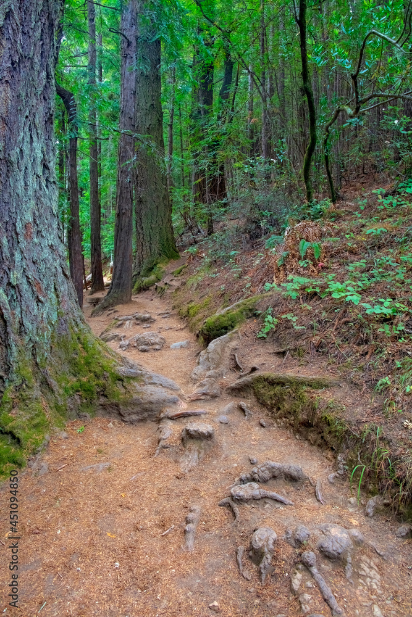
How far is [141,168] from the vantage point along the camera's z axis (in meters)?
10.6

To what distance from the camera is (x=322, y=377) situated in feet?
11.0

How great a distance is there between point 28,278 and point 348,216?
5.09 metres

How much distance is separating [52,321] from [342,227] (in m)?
4.41

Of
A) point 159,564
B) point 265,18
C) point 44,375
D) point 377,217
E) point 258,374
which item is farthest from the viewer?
point 265,18

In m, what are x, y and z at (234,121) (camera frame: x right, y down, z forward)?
(0.70, -4.61, 8.52)

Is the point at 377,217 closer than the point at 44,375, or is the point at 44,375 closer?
the point at 44,375

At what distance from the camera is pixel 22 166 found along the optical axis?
2.97 meters

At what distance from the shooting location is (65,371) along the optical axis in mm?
3438

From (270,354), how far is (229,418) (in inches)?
39.8

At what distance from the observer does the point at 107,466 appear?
297 centimetres

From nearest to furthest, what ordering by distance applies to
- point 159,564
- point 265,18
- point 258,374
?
1. point 159,564
2. point 258,374
3. point 265,18

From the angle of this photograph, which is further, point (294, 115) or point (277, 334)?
point (294, 115)

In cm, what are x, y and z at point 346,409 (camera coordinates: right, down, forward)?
(119, 86, 294)

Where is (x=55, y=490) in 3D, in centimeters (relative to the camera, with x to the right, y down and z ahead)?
(-115, 139, 265)

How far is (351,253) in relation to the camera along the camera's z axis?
15.8 ft

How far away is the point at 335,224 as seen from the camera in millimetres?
5492

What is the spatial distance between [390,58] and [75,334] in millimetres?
6374

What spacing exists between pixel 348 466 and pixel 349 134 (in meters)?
8.74

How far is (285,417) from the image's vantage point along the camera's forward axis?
340 cm

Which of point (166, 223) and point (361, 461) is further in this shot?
point (166, 223)

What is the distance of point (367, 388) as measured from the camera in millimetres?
3053

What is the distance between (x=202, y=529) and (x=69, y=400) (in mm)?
1813
